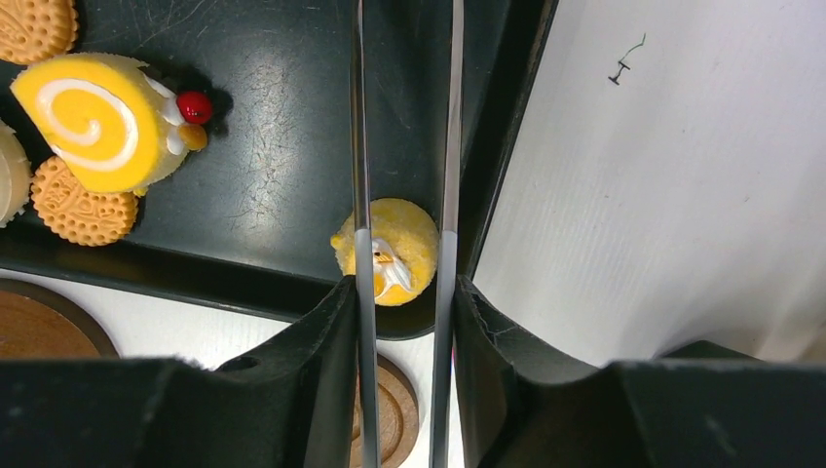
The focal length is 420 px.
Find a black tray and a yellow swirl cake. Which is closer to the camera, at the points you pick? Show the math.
Black tray: at (228, 249), depth ≈ 23.1 cm
Yellow swirl cake: at (107, 116), depth ≈ 17.3 cm
Compare the depths: 17.3 < 23.1
Closer to the camera: yellow swirl cake
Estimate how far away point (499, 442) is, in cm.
7.0
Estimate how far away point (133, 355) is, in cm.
25.6
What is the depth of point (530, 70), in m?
0.18
